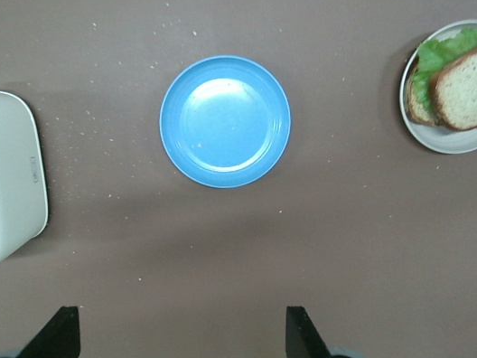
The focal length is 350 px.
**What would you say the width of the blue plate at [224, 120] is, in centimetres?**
19.9

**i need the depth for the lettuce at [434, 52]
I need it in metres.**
0.514

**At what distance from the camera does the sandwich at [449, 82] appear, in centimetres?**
49.6

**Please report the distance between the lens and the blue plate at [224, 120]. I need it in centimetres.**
54.6

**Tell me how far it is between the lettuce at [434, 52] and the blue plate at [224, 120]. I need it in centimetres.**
32.7

